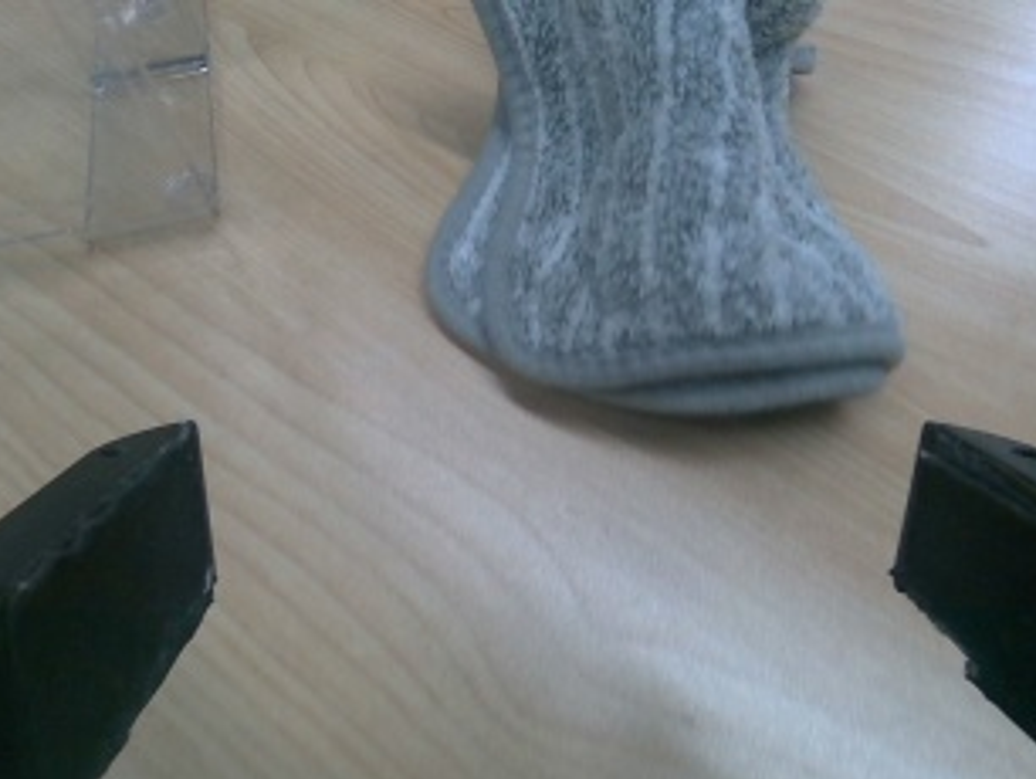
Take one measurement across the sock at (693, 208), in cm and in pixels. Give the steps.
Real span ~ 10.6 cm
Edges: (448, 208), (827, 208)
Span in the image = 827 - 448 = 379 px
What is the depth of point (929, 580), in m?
0.085
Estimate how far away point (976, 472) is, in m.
0.079
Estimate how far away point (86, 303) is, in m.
0.218
